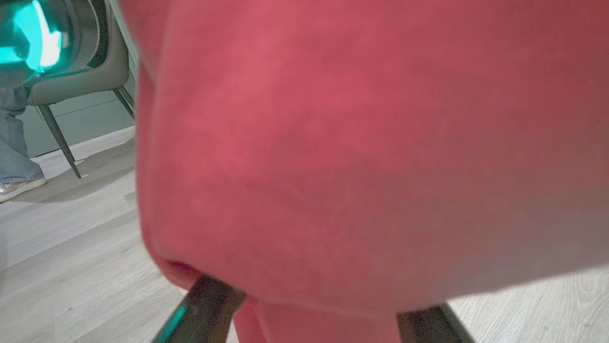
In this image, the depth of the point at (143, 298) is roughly 81 cm.
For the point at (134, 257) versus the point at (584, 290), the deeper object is the point at (134, 257).
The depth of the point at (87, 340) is 70 cm.
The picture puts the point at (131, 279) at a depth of 89 cm.
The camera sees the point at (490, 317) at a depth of 58 cm.
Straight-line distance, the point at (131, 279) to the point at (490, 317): 101 cm.
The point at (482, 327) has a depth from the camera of 56 cm.
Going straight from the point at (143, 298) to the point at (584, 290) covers 115 cm.
